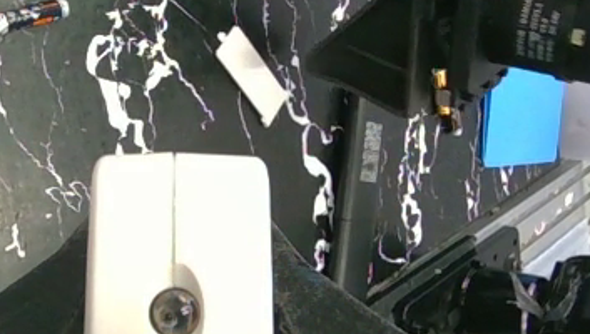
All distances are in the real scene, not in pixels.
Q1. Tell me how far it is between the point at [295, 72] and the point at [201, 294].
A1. 38.3cm

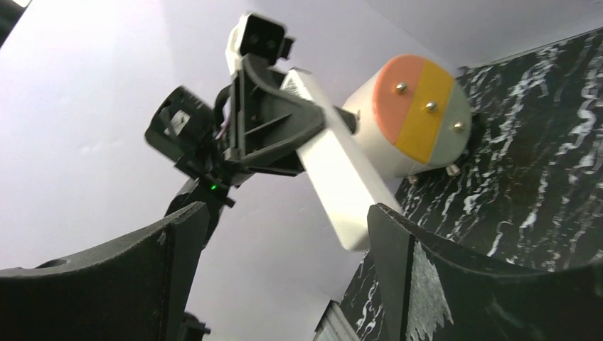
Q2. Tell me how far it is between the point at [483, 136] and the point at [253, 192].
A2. 53.1cm

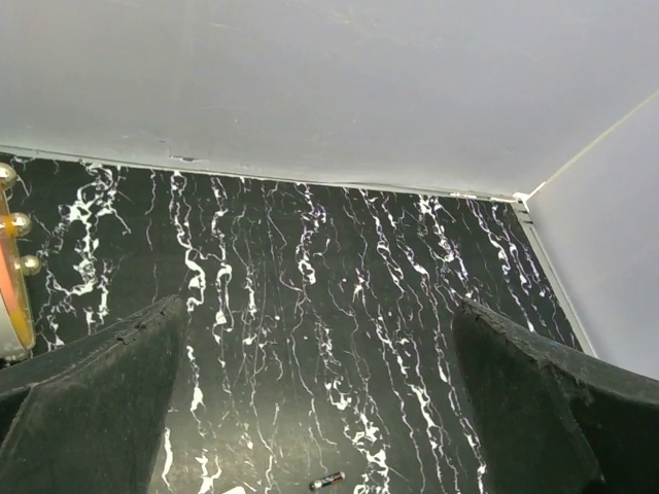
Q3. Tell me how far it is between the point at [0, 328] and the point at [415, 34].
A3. 60.0cm

